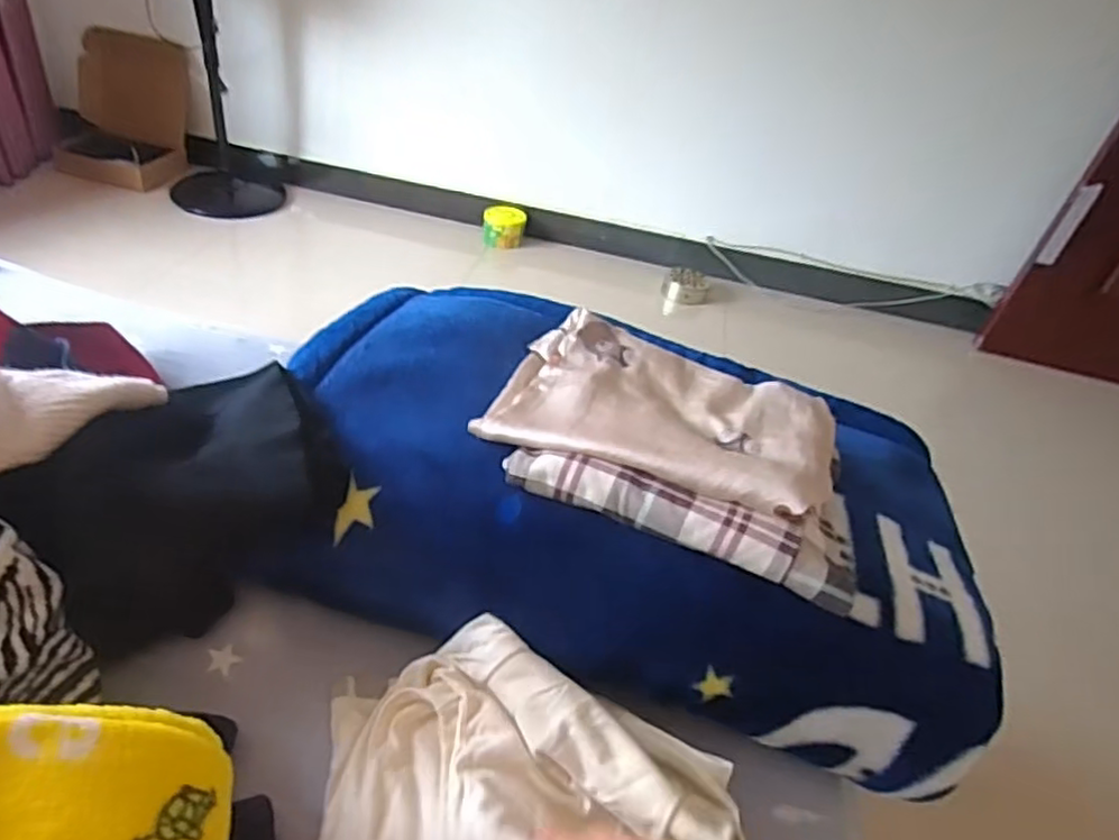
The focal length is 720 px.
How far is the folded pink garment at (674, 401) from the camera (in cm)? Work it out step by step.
Edge pixels: (516, 368), (836, 453)
Real span: about 30.7 cm
Span in pixels = sqrt((836 - 516)^2 + (453 - 368)^2) = 331 px
Depth = focal length * real span / span in pixels = 720 * 30.7 / 331 = 66.8 cm
